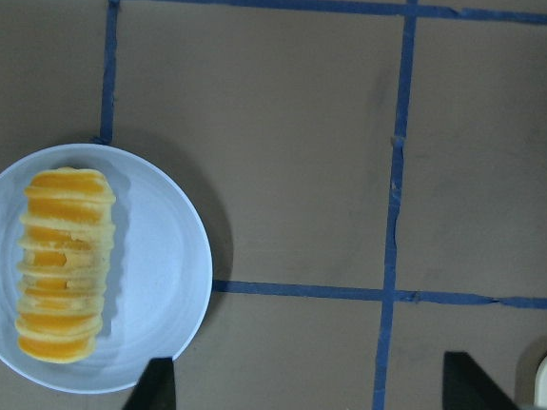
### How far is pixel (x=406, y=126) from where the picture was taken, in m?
0.364 m

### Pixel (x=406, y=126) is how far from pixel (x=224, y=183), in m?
0.157 m

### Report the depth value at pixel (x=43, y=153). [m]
0.335 m

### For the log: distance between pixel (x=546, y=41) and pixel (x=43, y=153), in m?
0.410 m

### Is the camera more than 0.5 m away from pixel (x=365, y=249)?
No

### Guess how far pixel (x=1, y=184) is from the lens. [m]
0.339 m

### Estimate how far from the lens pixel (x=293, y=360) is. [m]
0.376 m

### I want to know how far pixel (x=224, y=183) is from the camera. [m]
0.366 m

